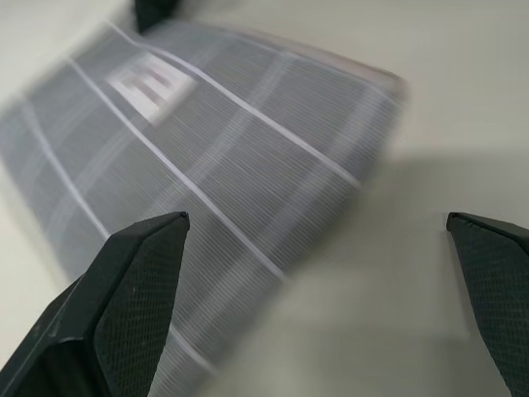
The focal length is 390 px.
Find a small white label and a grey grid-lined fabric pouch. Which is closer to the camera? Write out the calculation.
Small white label: pixel (148, 81), depth ≈ 16.9 cm
Grey grid-lined fabric pouch: pixel (249, 133), depth ≈ 13.2 cm
Depths: 13.2 < 16.9
Closer: grey grid-lined fabric pouch
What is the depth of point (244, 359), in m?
0.10
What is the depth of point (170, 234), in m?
0.09
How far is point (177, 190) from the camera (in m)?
0.13
